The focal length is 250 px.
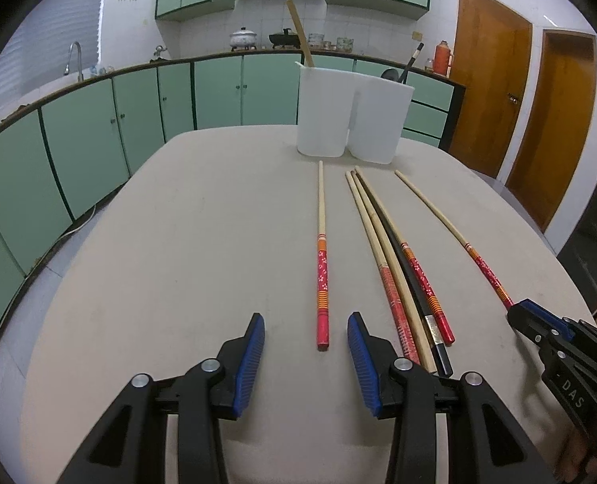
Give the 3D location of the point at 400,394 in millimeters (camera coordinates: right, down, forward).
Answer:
(33, 49, 63)

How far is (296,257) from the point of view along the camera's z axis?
0.17 m

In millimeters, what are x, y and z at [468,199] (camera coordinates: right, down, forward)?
(234, -63, 276)

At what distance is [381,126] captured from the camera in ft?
0.94

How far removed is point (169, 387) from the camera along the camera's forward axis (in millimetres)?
67

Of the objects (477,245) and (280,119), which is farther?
(280,119)

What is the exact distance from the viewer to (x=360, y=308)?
0.14 metres

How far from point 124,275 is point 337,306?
6.09 inches

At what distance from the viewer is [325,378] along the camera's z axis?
10.7cm

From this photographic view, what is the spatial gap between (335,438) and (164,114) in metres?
1.99

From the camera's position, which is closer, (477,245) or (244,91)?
(477,245)

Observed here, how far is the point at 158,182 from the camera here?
254 millimetres

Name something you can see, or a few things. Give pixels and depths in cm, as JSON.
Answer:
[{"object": "beige tabletop", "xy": [166, 243], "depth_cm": 17.5}, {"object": "dark ladle", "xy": [391, 74], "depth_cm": 28.3}]

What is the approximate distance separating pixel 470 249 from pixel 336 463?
0.21 meters

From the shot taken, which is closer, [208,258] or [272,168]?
[208,258]

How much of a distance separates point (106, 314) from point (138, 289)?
3.1 centimetres

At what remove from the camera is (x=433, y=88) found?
51.04 inches

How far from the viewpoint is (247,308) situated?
0.14 m
